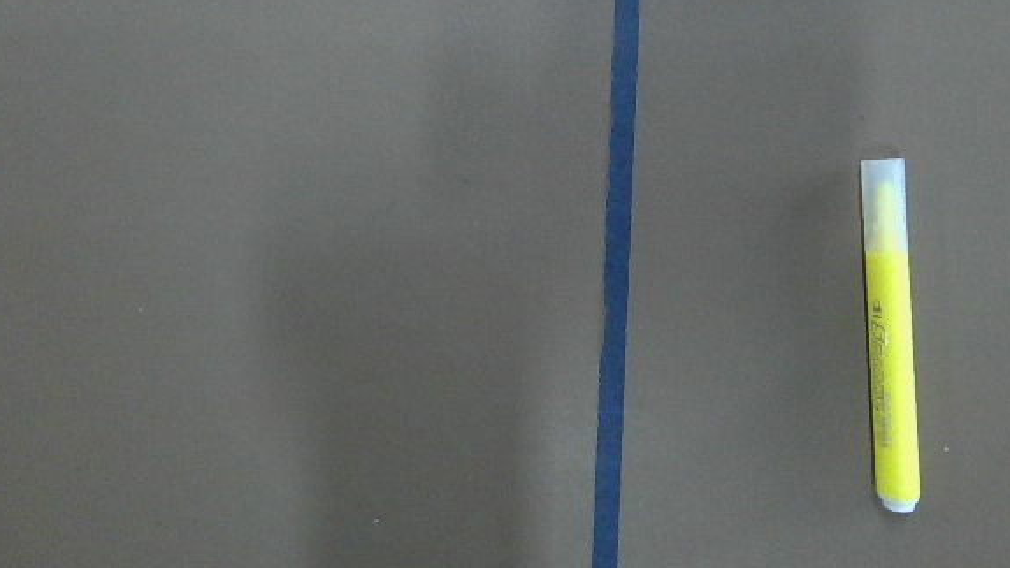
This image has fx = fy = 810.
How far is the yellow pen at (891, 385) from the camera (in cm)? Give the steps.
Actual size ≈ 13.4 cm
Opposite edges: (881, 161), (898, 512)
Size in pixels = √((898 − 881)² + (512 − 161)²) = 351 px
Distance = focal length × actual size ÷ size in pixels = 810 × 13.4 ÷ 351 = 30.9 cm
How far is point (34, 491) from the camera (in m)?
0.345
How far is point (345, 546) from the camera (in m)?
0.334
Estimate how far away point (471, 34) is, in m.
0.328
